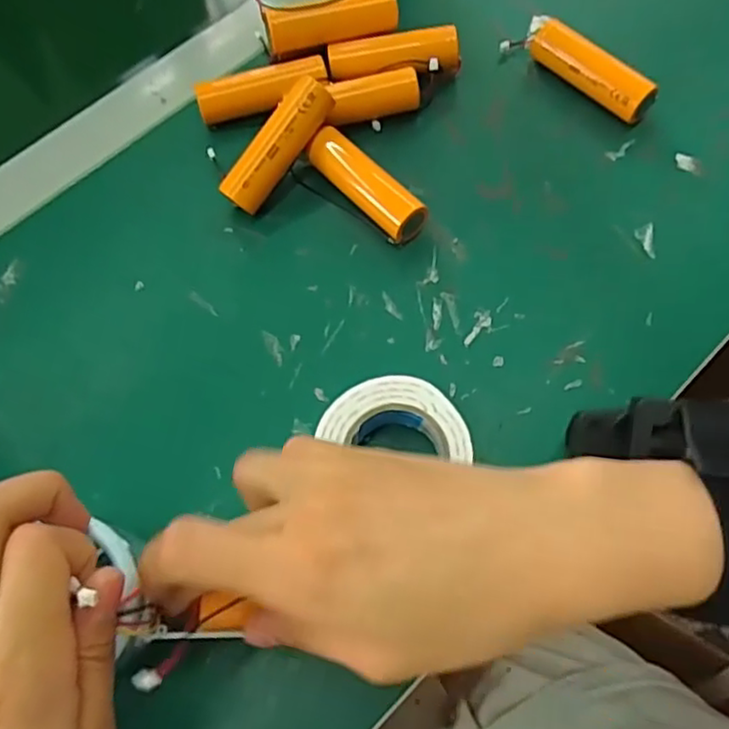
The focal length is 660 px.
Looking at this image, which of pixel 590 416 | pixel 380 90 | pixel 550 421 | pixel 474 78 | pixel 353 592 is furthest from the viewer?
pixel 474 78

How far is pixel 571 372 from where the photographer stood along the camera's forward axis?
0.982 ft

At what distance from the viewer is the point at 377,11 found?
35.6cm

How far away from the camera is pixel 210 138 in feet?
1.206

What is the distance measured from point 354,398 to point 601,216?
0.163 meters

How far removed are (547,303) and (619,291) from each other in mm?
36

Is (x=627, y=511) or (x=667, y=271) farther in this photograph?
(x=667, y=271)

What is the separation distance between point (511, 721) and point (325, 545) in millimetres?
285

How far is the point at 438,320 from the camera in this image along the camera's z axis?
314 mm

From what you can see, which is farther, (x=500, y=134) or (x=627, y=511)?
(x=500, y=134)

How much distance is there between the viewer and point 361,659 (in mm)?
192

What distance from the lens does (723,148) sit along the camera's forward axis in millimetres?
345

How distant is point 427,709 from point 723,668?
0.280 m

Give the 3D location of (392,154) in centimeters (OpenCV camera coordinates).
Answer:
(1.5, -11.2, 35.2)

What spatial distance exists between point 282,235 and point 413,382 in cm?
11.5

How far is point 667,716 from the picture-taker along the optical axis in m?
0.391

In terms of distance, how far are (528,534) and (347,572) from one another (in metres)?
0.052

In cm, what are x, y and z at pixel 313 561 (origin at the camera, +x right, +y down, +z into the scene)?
(-1.4, 5.5, 18.5)

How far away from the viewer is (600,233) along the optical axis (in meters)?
0.328

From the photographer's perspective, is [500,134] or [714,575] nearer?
[714,575]

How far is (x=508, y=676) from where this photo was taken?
41.5 cm

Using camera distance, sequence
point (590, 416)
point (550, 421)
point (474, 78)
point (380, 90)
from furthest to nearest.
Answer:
point (474, 78) > point (380, 90) > point (550, 421) > point (590, 416)

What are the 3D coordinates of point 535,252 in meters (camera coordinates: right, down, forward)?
(0.085, -0.055, 0.326)
